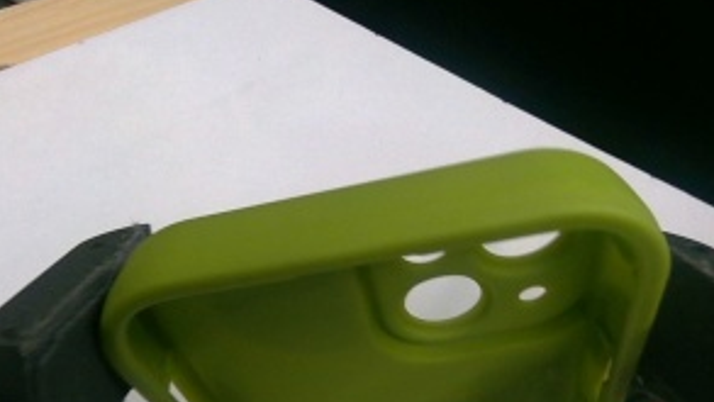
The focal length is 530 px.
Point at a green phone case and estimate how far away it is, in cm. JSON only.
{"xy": [383, 356], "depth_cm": 8.8}
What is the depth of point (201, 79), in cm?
35.7
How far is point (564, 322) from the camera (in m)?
0.088
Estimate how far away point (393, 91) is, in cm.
39.7
